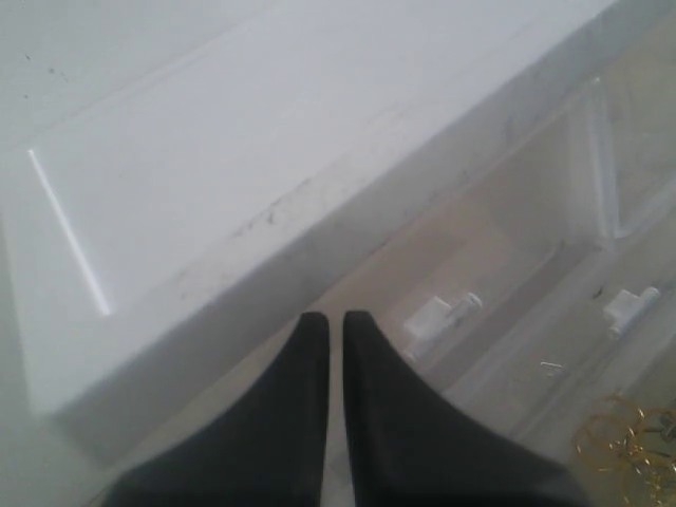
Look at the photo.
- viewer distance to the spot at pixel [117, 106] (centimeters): 28.4
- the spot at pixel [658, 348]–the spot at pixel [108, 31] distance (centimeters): 33.7
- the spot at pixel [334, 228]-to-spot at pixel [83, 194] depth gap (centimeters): 8.0
